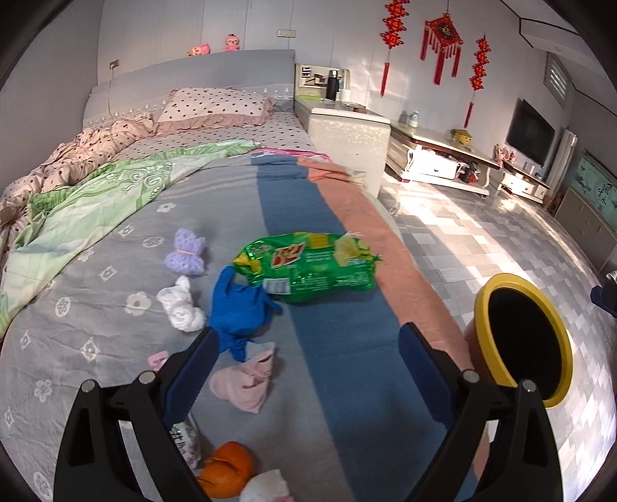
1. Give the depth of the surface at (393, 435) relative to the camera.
18.1 cm
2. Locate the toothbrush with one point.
I can't see the toothbrush here.
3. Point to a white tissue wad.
(181, 305)
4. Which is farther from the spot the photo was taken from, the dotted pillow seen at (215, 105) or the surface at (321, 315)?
the dotted pillow seen at (215, 105)
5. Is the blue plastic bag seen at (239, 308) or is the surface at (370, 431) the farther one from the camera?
the blue plastic bag seen at (239, 308)
